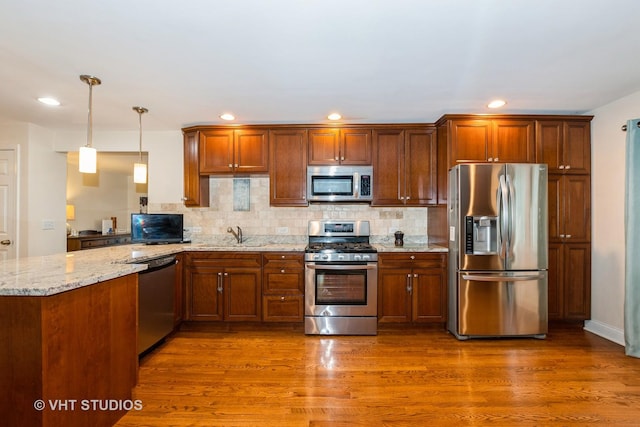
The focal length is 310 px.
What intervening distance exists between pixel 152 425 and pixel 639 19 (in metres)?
3.64

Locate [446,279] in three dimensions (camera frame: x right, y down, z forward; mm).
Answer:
(1349, 704, 3273)

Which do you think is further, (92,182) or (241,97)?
(92,182)

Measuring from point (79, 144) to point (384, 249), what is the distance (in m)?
4.08

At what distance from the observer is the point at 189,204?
12.3ft

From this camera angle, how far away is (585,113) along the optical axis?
331 cm

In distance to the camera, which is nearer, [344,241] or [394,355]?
[394,355]

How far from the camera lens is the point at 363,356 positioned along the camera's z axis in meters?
2.72

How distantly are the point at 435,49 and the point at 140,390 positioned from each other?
3.11m

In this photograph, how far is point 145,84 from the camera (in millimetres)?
2566

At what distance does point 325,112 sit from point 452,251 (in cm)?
196

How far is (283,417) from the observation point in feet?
6.25

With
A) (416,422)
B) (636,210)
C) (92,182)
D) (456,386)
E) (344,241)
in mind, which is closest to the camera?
(416,422)

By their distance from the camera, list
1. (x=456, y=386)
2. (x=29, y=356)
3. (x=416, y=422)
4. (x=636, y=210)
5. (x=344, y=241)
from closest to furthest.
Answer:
1. (x=29, y=356)
2. (x=416, y=422)
3. (x=456, y=386)
4. (x=636, y=210)
5. (x=344, y=241)

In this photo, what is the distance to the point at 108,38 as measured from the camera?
6.23 ft

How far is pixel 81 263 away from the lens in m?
2.07

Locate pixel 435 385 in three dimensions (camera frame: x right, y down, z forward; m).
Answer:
(0.85, 1.27, 2.26)

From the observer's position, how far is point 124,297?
1871 mm

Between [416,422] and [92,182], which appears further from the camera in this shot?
[92,182]

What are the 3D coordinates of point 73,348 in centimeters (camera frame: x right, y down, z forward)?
(-120, 66, 150)

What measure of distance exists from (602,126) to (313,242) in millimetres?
3299

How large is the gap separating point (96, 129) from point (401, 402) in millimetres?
4490

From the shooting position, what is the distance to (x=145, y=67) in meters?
2.27
